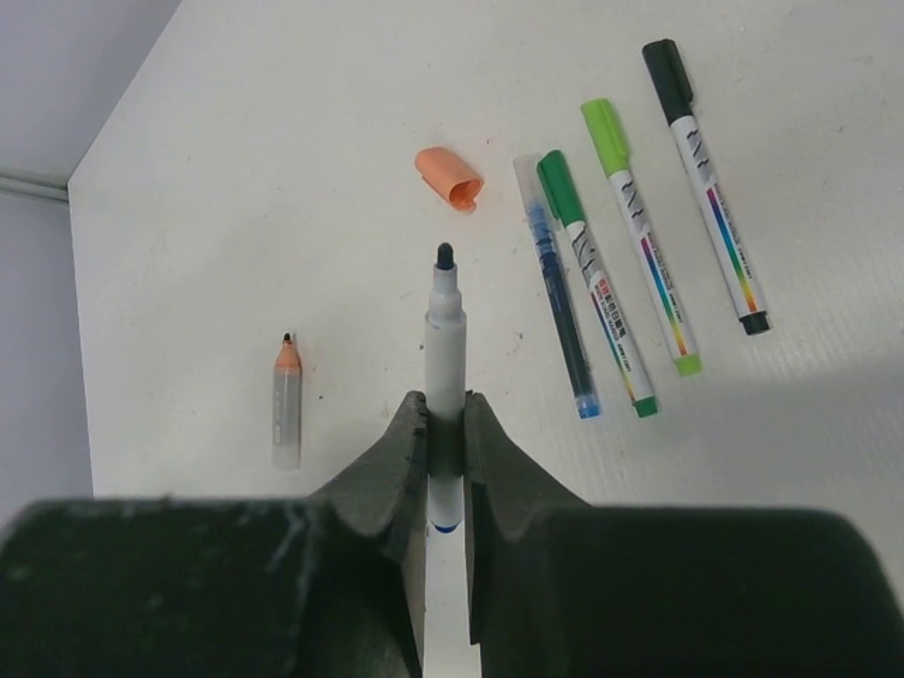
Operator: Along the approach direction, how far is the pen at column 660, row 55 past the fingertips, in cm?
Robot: approx. 17.4 centimeters
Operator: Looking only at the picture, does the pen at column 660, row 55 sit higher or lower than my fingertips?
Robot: higher
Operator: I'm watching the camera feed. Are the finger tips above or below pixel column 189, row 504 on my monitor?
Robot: above
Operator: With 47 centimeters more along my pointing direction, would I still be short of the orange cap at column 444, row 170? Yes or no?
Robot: no
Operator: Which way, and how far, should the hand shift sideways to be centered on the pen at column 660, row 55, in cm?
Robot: right 9.4 centimeters
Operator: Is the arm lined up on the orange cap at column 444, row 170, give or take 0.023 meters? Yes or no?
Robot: no
